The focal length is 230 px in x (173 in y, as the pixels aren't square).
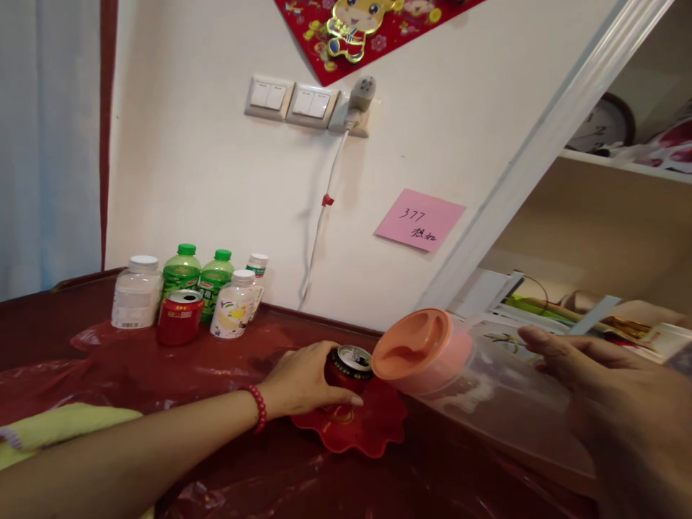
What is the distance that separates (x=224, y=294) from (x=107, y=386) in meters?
0.212

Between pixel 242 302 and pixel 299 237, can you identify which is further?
pixel 299 237

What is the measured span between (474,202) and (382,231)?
0.194m

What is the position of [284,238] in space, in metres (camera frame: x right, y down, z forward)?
(-0.149, -0.066, 0.519)

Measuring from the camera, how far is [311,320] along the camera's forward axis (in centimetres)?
57.6

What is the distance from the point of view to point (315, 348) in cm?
32.4

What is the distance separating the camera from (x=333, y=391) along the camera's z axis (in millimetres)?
285

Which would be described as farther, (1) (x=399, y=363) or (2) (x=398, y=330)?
(2) (x=398, y=330)

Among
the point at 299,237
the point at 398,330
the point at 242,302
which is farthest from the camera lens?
the point at 299,237

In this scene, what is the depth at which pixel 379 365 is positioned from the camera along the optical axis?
28.2 cm

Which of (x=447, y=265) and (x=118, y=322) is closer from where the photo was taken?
(x=118, y=322)

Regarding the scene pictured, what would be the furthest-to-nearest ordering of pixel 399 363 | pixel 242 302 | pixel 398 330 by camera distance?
1. pixel 242 302
2. pixel 398 330
3. pixel 399 363

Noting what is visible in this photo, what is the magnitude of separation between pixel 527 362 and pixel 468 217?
38.0cm

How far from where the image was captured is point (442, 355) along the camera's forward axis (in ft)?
0.743

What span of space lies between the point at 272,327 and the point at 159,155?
574 mm

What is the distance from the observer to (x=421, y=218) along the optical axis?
0.539 meters

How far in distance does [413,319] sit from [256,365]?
27.8 cm

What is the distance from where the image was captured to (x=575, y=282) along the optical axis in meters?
1.401

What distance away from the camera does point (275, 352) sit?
41.0cm

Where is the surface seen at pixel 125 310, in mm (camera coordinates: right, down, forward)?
(-373, 115, 316)

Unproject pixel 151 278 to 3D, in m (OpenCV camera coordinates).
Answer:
(-0.330, 0.043, 0.327)

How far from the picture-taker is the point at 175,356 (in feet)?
1.057

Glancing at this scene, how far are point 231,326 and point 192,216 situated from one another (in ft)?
1.178
